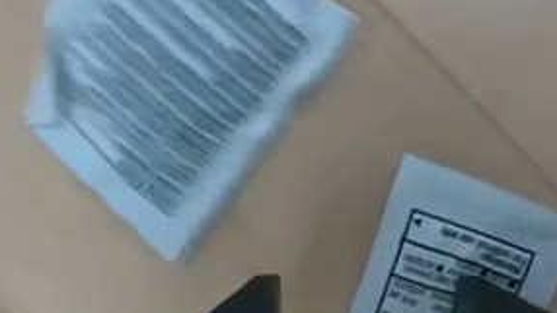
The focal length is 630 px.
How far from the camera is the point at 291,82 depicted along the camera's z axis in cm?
10.0

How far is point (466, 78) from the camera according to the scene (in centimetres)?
9.5

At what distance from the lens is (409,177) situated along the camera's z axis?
9.8 cm

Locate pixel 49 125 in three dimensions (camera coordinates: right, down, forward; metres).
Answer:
(-0.039, -0.005, 0.110)

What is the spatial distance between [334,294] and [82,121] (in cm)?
5.1

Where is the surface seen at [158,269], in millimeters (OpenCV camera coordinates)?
(-20, 19, 109)

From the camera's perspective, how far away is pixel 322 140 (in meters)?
0.101

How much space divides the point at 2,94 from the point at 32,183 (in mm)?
16

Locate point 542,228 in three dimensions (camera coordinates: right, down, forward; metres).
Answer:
(0.040, 0.011, 0.094)

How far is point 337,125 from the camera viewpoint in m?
0.100

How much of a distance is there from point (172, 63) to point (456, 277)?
0.187 feet

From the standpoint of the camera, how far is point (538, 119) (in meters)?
0.093

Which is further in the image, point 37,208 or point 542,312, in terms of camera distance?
point 37,208

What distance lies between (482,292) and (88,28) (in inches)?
3.00

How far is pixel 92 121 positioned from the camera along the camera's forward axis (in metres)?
0.108

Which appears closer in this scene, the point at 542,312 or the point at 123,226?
the point at 542,312

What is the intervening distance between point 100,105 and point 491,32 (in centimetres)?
6.4

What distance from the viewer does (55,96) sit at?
0.109 metres

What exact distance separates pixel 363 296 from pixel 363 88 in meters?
0.033

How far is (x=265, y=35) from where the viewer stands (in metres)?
0.100
